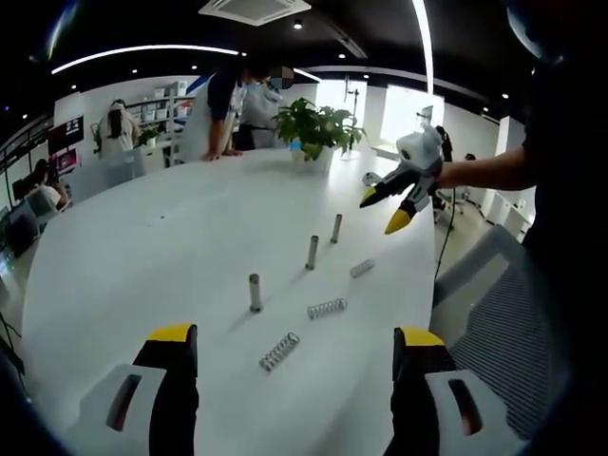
Q1. Is it pixel (351, 336) or the potted plant seen at (312, 128) that's closer to the camera? Reply in plain English.
A1. Comparing pixel (351, 336) and the potted plant seen at (312, 128), the smaller distance from the camera belongs to pixel (351, 336).

Q2. For this image, determine the depth of pixel (409, 224). Reply in plain English.
A2. The camera is separated from pixel (409, 224) by 491 millimeters.

Q3. Give me the depth of pixel (237, 134). Reply in plain English.
A3. The estimated depth of pixel (237, 134) from the camera is 1392 millimeters.

Q4. Which one is deeper in the image, pixel (277, 101) or pixel (149, 333)? Reply in plain English.
A4. Checking pixel (149, 333) against pixel (277, 101), the farther from the camera turns out to be pixel (277, 101).

Q5. What distance separates pixel (351, 336) from the potted plant seen at (312, 128)? Reply in plain English.
A5. Pixel (351, 336) and the potted plant seen at (312, 128) sit about 742 millimeters from each other.

Q6. Need depth of pixel (270, 150) from the camera. Reply in plain English.
A6. From the viewpoint of this photo, pixel (270, 150) is 1338 millimeters away.

